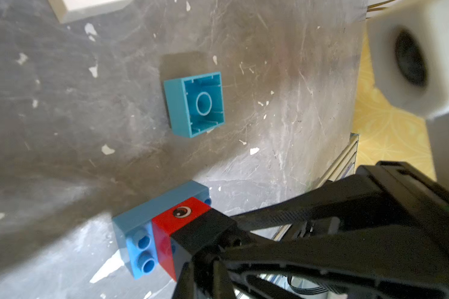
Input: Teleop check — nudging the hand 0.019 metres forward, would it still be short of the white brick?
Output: yes
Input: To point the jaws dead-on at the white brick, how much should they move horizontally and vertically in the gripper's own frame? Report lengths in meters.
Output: 0.042 metres to the left, 0.104 metres up
